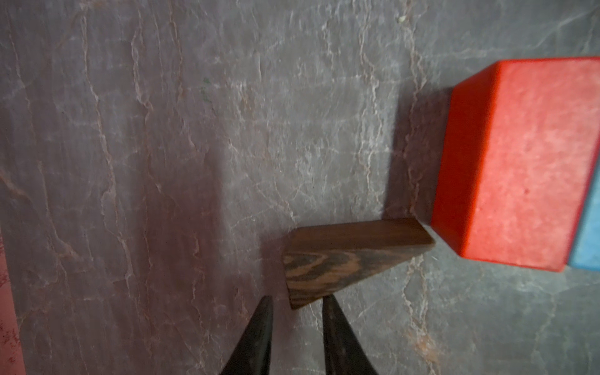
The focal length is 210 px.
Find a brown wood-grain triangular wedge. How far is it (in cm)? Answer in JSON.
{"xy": [332, 255], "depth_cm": 8.5}
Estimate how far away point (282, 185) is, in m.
0.116
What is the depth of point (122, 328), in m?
0.169
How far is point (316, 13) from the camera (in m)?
0.098
